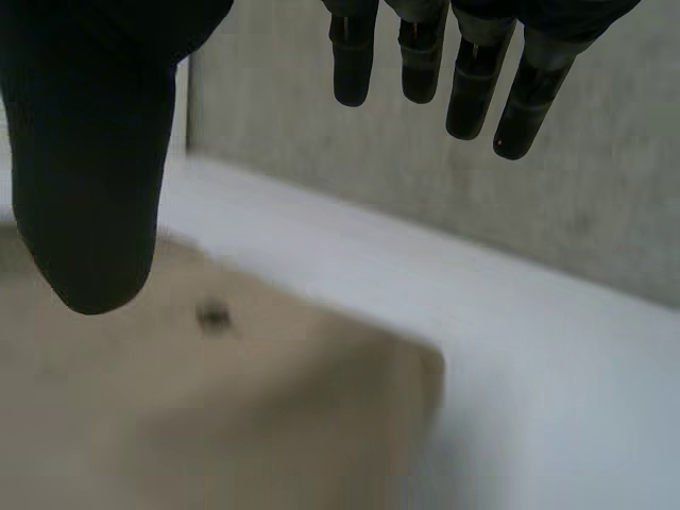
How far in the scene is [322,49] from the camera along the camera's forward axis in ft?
2.27

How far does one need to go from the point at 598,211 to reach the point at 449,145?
0.22m

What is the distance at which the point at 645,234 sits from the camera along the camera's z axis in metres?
0.53

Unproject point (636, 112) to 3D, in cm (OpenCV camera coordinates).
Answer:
(36.2, -16.8, 49.9)

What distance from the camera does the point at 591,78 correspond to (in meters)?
0.51

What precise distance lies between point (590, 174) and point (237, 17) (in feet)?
2.12

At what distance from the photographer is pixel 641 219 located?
525 mm

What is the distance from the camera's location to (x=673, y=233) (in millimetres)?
512

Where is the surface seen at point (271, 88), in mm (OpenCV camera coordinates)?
(-118, -297, 762)

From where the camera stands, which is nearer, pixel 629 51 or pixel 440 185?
pixel 629 51

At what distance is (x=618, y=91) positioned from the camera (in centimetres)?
50.3

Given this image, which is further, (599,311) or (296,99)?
(296,99)

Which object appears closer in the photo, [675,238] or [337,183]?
[675,238]

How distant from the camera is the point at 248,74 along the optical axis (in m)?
0.78

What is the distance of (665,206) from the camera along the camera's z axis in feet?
1.67

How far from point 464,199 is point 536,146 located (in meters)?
0.12

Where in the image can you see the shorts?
[191, 415]

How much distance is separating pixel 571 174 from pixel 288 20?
51.4 centimetres
